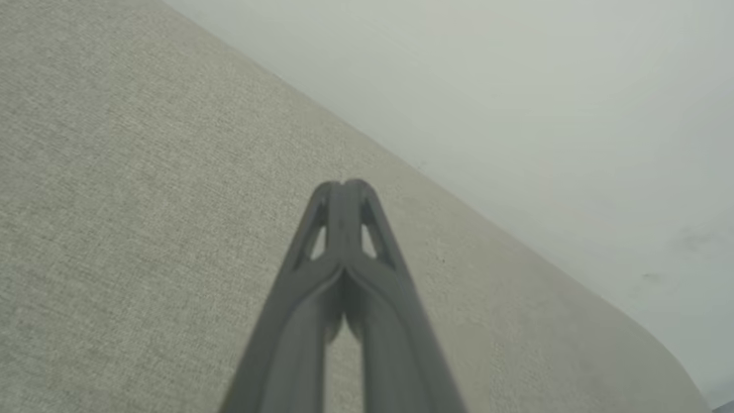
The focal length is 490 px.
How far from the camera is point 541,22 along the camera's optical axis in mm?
575

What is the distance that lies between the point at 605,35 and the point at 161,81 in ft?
1.733

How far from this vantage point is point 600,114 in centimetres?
65.8

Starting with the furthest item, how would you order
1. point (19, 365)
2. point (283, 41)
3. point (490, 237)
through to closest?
point (283, 41) → point (490, 237) → point (19, 365)

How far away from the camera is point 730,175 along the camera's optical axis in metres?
0.730

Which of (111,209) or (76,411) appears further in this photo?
(111,209)

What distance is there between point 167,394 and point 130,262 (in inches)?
2.30

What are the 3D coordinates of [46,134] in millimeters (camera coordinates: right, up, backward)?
(-152, 34, -225)

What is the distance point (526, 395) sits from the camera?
13.50 inches

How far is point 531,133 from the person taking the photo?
673mm

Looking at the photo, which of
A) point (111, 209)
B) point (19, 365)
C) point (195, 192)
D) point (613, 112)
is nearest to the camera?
point (19, 365)

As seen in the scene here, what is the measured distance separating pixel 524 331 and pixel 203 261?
26.8cm

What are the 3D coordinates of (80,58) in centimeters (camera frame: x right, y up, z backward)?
(-16.6, 8.6, -27.2)

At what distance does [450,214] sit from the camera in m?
0.458

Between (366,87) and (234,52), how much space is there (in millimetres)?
247

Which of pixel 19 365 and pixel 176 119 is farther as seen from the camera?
pixel 176 119

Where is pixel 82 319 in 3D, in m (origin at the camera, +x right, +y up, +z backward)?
(-0.108, -0.043, -0.187)

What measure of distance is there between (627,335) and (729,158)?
36.2 centimetres

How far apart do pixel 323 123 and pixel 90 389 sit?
0.286 m

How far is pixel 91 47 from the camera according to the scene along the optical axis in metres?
0.286

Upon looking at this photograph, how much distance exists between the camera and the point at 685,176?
2.389ft

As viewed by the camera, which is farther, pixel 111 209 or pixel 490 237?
pixel 490 237

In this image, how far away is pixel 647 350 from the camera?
560 mm
